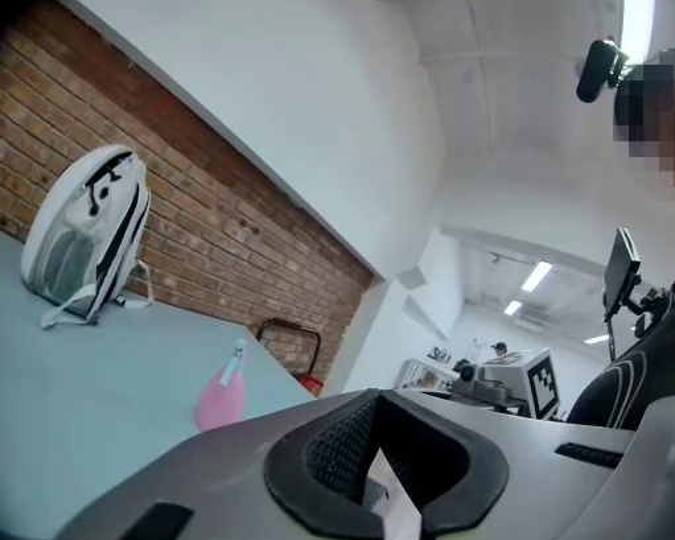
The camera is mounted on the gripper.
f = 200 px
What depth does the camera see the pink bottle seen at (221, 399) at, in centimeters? Around 28.7 cm.
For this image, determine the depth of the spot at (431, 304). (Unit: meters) The camera is 2.799 m from the spot at (431, 304).
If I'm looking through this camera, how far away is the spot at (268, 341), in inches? Its depth is about 44.2 in.
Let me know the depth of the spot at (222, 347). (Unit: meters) Roughly 0.656 m from the viewpoint.
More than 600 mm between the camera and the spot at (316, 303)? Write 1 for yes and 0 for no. 1
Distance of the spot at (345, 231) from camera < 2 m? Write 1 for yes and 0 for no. 1
